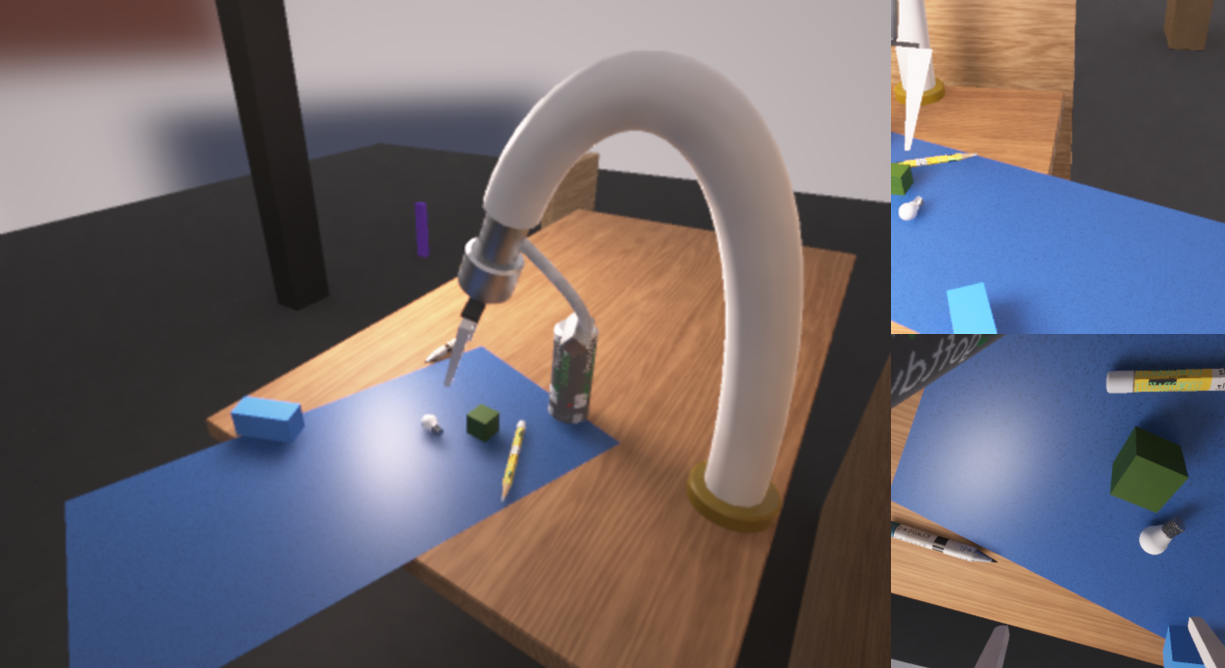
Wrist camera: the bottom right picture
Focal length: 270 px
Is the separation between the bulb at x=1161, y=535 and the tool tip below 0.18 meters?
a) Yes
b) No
a)
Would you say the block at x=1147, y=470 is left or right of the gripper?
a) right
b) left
a)
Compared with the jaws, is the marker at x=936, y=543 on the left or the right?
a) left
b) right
a)
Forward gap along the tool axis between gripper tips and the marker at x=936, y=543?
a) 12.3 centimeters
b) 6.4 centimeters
a)
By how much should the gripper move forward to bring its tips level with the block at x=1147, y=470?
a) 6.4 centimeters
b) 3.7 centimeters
b)
